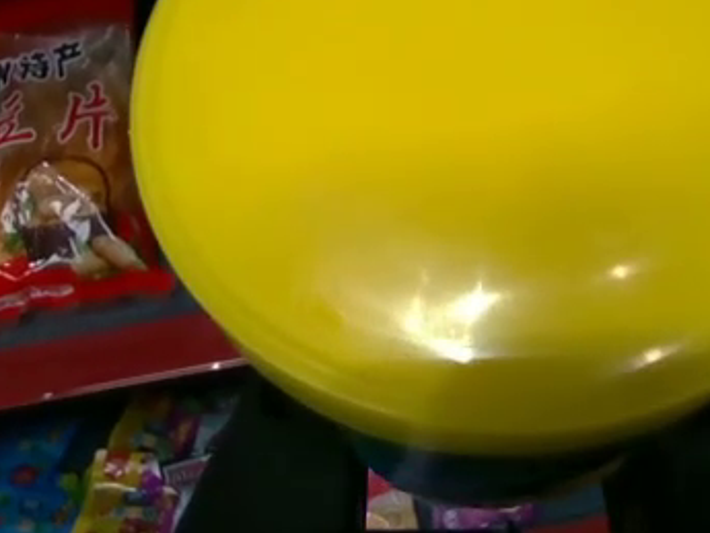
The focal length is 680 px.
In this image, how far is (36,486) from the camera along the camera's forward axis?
82.7 cm

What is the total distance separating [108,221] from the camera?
0.443m

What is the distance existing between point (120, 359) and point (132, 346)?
0.039ft

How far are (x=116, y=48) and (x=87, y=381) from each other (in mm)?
233

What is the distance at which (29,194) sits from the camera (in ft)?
1.479

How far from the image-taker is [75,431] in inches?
34.49

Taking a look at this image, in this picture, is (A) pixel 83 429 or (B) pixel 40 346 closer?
(B) pixel 40 346

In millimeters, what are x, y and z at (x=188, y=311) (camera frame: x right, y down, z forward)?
(-100, 27, 425)

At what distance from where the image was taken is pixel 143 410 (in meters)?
0.879

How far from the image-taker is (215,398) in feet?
2.898

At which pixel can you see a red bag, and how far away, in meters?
(23, 171), 0.455 meters

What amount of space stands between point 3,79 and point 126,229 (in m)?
0.150

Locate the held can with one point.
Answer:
[507, 151]

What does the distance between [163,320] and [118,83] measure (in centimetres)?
17.4

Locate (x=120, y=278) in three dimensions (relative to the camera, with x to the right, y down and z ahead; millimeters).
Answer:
(-146, 7, 441)

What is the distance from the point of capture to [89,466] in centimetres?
83.4

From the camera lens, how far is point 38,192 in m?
0.450

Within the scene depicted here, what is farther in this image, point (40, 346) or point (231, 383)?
point (231, 383)
